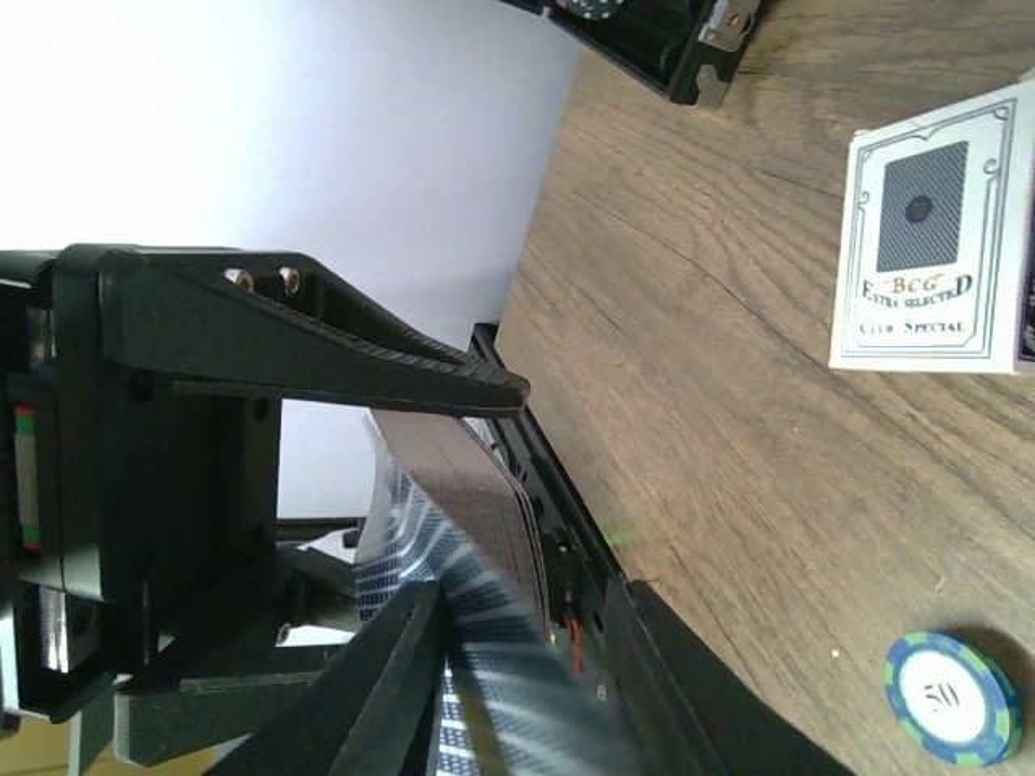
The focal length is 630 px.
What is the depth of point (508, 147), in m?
0.571
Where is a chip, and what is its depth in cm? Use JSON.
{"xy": [954, 702], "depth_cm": 20.1}
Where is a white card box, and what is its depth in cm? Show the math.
Pixel: (935, 295)
Edge pixels: (932, 112), (932, 371)
Size in the image = 371 − 112 = 259 px
Real size ≈ 8.9 cm
Distance = focal length × real size / size in the image = 630 × 8.9 / 259 = 21.6 cm
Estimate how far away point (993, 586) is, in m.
0.205
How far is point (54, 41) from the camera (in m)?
0.431
